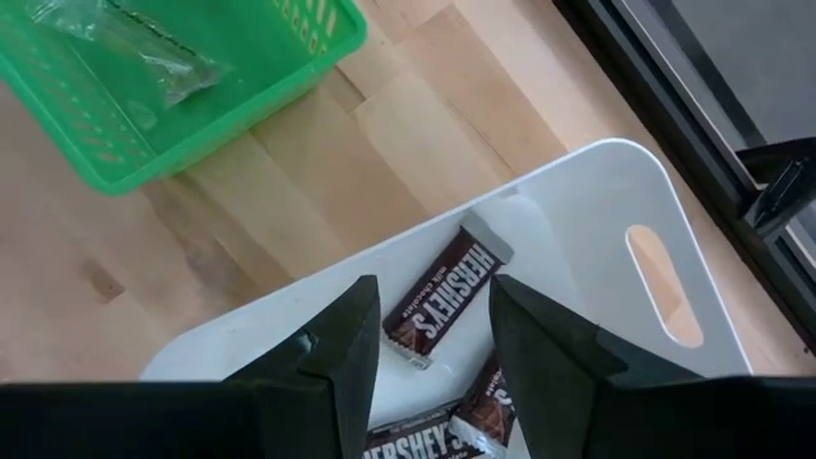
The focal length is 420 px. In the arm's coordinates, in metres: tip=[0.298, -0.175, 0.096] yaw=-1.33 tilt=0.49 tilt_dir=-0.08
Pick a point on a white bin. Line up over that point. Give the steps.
White bin: pixel (599, 211)
Where the gripper would land: (394, 285)
Offset right in the image ≈ 0.087 m
Offset up in the image ≈ 0.034 m
Image right, in the arm's axes = (cos(yaw), sin(yaw)) = (cos(-1.33), sin(-1.33)) = (0.238, -0.971)
Image up, in the arm's axes = (-sin(yaw), cos(yaw)) = (0.971, 0.238)
Move = offset right × image right + offset up × image up = 0.087 × (0.238, -0.971) + 0.034 × (0.971, 0.238) = (0.054, -0.076) m
Target = tip + move = (0.298, -0.175) + (0.054, -0.076) = (0.352, -0.251) m
Length of the move = √(0.054² + (-0.076)²) = 0.093 m
Lined up before moving (within 0.02 m)? 0.093 ≥ 0.02, so no
